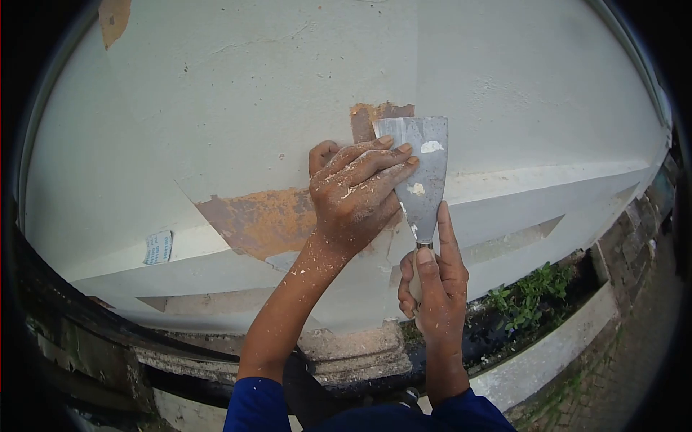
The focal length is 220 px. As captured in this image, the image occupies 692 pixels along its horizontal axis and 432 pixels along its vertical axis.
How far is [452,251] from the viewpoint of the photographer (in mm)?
194

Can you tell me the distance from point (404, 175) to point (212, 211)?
232 mm

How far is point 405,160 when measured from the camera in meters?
0.18

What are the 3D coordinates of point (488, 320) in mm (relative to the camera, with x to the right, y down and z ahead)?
(1267, 883, 1638)

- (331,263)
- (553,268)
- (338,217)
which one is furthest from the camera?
(553,268)

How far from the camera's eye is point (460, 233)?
1.346 feet

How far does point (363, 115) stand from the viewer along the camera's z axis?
0.18 meters

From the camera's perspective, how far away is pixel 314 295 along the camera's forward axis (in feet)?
0.79

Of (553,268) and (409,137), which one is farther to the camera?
(553,268)

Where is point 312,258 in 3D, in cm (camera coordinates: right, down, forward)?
(-4.3, 3.6, 23.4)

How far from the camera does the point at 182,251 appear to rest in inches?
12.37

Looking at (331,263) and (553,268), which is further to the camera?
(553,268)

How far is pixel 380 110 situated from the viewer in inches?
7.06

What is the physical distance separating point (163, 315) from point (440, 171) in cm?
188.9

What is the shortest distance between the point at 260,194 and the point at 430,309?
0.22 metres

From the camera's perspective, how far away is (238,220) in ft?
0.88

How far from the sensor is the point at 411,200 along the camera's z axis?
202 millimetres

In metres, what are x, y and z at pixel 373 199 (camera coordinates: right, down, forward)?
(0.017, -0.020, 0.169)

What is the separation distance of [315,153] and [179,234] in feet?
1.11

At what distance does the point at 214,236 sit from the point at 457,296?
1.177ft

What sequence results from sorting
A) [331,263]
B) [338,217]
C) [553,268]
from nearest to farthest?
1. [338,217]
2. [331,263]
3. [553,268]

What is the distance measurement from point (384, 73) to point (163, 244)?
1.551 feet
